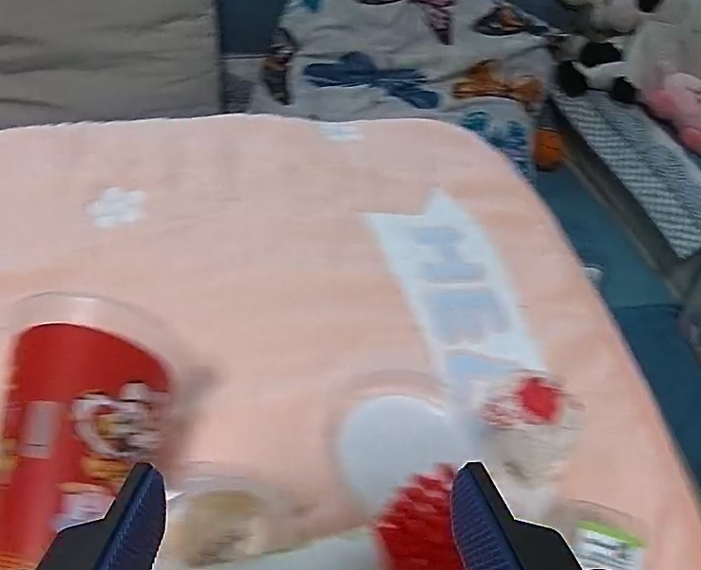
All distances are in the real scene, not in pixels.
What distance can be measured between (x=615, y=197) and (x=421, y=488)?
109.2cm

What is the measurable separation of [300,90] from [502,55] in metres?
0.432

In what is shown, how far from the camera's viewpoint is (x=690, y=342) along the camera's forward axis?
884 mm

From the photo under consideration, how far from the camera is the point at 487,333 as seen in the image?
37.7cm

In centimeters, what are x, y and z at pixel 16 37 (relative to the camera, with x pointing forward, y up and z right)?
(86.5, 46.5, -59.4)

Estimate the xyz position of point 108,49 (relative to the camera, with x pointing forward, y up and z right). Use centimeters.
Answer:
(92.7, 43.3, -42.7)

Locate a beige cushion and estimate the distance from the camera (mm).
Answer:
(66,15), 873 mm

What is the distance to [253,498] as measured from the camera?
0.215 m

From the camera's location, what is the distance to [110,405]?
0.206 metres

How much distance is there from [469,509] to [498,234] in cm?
37.4

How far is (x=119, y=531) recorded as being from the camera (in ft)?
0.278

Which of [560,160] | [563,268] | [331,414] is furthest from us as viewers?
[560,160]

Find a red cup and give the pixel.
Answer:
[76, 440]

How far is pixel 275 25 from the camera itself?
1.096 m

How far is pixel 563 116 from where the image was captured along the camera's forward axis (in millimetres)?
1254

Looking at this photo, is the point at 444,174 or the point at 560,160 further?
the point at 560,160

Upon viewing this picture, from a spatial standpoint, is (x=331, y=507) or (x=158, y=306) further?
(x=158, y=306)

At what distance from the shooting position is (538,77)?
1.183 metres

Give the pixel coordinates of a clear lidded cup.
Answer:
(529, 417)

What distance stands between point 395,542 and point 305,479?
0.090 metres
